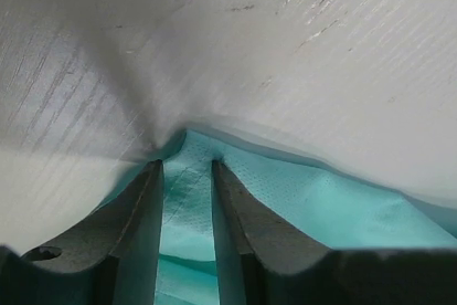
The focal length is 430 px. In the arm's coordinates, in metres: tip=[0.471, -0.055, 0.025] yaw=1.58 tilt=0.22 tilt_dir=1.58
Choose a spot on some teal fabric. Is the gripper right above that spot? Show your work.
Teal fabric: pixel (343, 211)
Spot straight below the gripper: (182, 155)
Gap right in the image ≈ 0.073 m
Gap up in the image ≈ -0.054 m
Image right, in the arm's axes = (cos(yaw), sin(yaw)) = (cos(1.58), sin(1.58)) = (-0.009, 1.000)
Image up, in the arm's axes = (-sin(yaw), cos(yaw)) = (-1.000, -0.009)
Move = gap right * image right + gap up * image up = 0.073 * (-0.009, 1.000) + (-0.054) * (-1.000, -0.009) = (0.053, 0.073) m
Goal = tip + move = (0.471, -0.055) + (0.053, 0.073) = (0.524, 0.018) m
Length of the move = sqrt(0.053^2 + 0.073^2) = 0.090 m
Lined up (within 0.02 m)? 0.090 >= 0.02, so no
